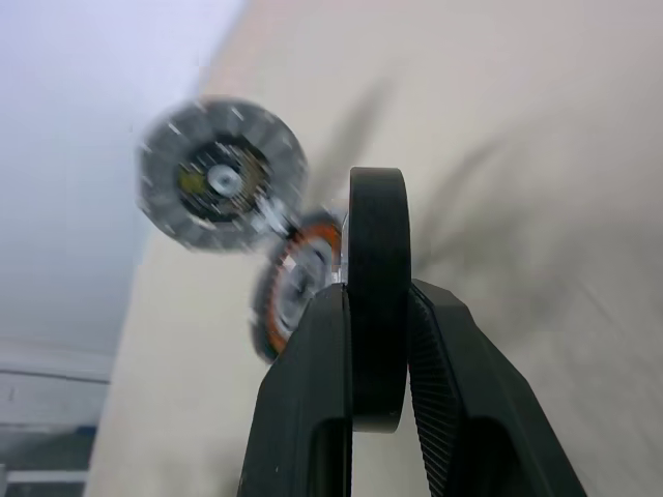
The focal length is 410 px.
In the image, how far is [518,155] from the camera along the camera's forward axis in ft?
0.540

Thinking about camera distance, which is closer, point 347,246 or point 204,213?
point 347,246

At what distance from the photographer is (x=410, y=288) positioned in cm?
8.8

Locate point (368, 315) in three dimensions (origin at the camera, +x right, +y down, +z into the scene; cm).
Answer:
(0.8, 1.3, 8.5)

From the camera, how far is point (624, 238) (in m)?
0.126

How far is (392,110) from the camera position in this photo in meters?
0.243

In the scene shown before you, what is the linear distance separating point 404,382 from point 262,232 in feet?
0.442

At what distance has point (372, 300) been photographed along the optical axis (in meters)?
0.086

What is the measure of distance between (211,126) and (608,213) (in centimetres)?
16.0

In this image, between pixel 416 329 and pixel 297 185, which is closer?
pixel 416 329

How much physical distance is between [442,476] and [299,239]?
0.149m

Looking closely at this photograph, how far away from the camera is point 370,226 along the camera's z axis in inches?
3.62

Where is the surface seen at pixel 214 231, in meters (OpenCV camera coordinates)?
(-0.057, -0.010, 0.199)

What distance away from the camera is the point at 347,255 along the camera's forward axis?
9.1cm

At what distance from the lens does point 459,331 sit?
0.071 metres

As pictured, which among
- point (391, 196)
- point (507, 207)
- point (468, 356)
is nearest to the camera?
point (468, 356)

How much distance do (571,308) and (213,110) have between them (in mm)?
163

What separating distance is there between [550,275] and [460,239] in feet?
0.138

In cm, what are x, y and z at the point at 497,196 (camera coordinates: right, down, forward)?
(6.8, -2.3, 16.7)

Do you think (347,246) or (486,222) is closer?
(347,246)

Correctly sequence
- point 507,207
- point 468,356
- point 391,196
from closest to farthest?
point 468,356 < point 391,196 < point 507,207

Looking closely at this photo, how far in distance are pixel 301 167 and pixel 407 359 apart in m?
0.136

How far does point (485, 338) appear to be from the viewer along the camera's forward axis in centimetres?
7.1
